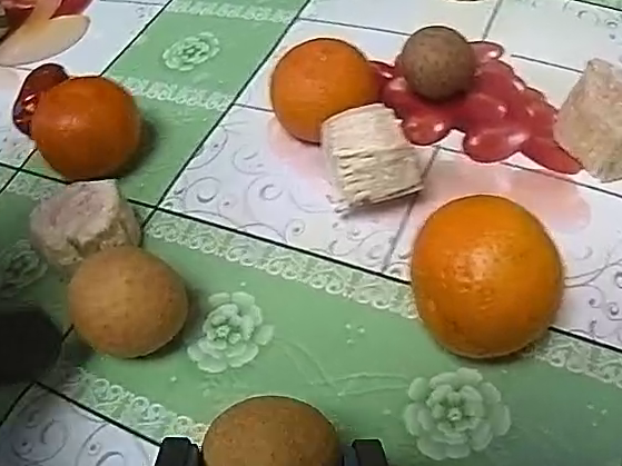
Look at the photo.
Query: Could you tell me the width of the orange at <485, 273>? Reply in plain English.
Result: I'd put it at 31 millimetres.
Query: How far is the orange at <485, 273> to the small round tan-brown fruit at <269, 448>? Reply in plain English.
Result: About 54 millimetres, straight-line.
